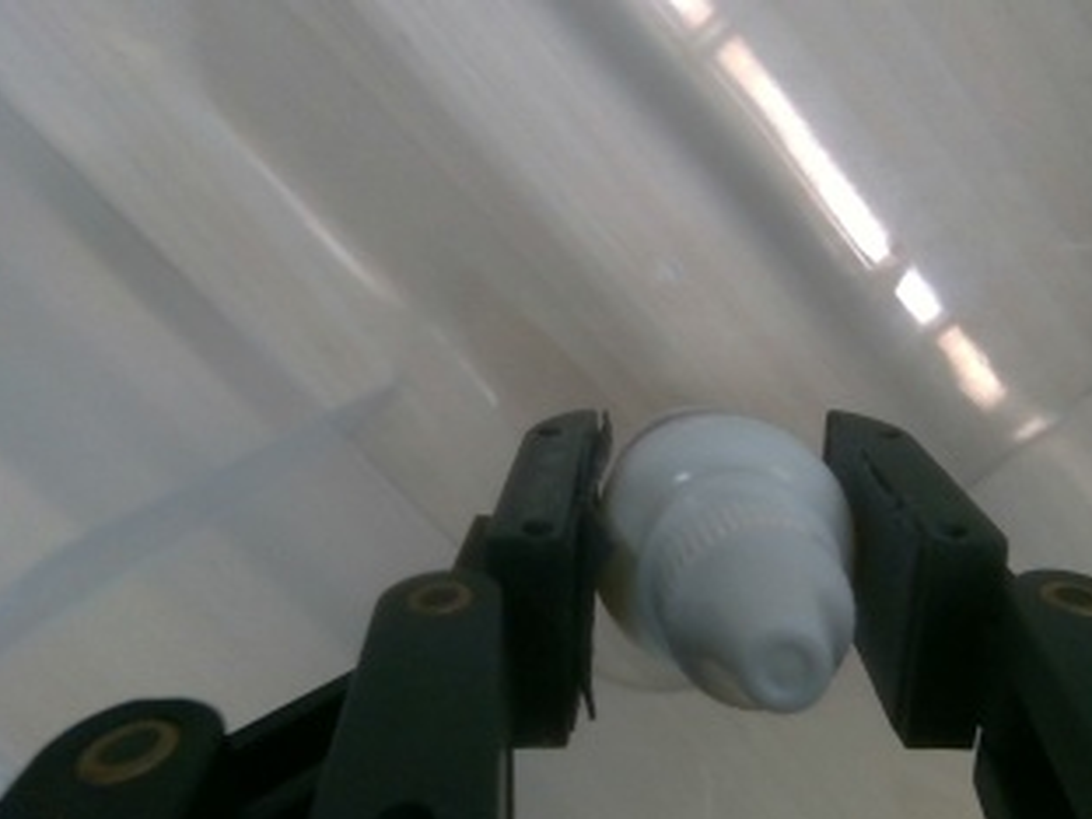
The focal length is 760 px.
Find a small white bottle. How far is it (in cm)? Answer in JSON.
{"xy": [726, 586], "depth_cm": 7.2}
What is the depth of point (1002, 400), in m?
0.152
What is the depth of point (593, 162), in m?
0.140
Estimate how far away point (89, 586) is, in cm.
16.2
